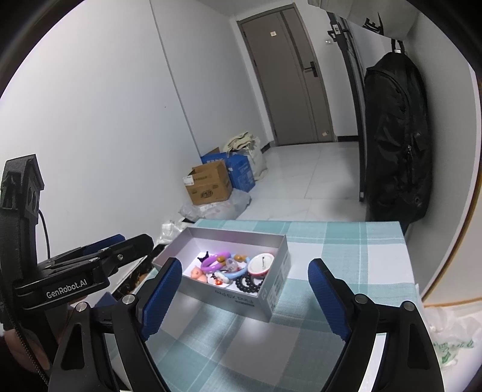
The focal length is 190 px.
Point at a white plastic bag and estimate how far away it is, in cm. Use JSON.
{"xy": [226, 210], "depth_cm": 113.5}
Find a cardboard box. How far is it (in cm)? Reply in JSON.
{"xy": [208, 184], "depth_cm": 114.0}
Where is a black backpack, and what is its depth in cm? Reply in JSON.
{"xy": [399, 143], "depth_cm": 26.3}
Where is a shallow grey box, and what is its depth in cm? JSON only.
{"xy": [193, 241], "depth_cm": 32.7}
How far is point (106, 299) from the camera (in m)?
0.649
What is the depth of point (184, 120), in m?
1.205
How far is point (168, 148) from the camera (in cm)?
110.9
